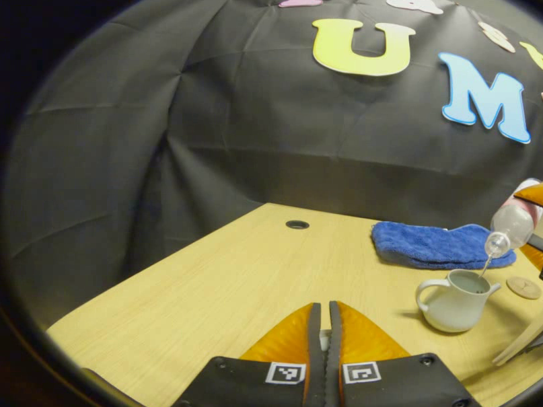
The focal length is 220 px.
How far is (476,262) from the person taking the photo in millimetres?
264

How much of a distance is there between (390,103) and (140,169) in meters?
0.83

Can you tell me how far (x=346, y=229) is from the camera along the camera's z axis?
0.51 meters

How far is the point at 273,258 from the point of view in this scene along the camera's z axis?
0.35 meters

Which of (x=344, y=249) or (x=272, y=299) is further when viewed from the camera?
(x=344, y=249)

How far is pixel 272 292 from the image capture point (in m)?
0.25

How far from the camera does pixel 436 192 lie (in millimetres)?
492

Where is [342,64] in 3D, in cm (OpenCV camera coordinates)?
(17.7, -48.1, 49.6)

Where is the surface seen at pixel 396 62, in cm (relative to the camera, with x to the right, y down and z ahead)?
(33.3, -49.7, 43.1)

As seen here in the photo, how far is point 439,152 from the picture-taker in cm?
46.3

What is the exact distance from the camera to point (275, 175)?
0.66 metres

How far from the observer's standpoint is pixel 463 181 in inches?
17.60

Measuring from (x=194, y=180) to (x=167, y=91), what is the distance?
0.40 metres

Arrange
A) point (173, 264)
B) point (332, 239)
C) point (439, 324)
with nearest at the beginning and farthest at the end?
1. point (439, 324)
2. point (173, 264)
3. point (332, 239)

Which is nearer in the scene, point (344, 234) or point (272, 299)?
point (272, 299)

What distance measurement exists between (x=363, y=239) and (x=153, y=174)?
0.73 metres

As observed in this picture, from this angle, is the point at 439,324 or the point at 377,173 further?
the point at 377,173

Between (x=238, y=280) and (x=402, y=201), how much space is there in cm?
52.0

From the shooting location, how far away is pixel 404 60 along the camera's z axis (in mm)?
421

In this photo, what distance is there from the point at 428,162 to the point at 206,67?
0.82 meters

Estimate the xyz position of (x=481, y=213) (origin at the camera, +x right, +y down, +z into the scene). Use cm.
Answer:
(64.9, 2.9, 43.5)

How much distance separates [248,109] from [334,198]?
413 millimetres

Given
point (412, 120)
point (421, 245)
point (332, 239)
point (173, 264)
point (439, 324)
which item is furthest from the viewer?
point (412, 120)
